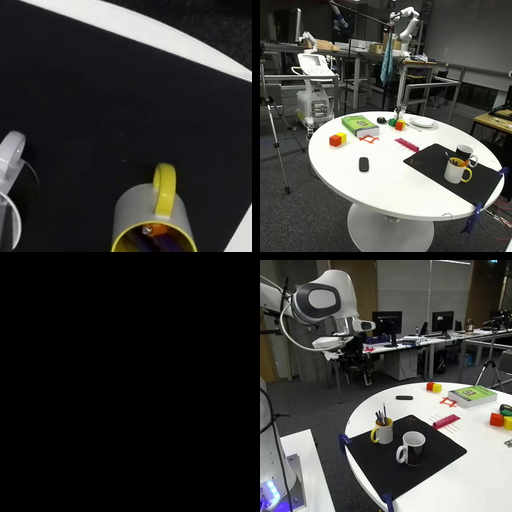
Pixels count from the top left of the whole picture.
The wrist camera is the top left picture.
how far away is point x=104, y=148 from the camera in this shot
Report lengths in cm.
approx. 52.9 centimetres
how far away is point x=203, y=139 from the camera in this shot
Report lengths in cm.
approx. 52.2 centimetres
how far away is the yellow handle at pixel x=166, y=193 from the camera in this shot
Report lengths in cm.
approx. 45.1 centimetres
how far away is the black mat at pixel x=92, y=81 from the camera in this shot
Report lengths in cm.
approx. 51.0 centimetres
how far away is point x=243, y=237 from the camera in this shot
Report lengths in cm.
approx. 55.5 centimetres
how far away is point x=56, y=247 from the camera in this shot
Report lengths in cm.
approx. 56.6 centimetres
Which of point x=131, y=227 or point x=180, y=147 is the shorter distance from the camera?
point x=131, y=227
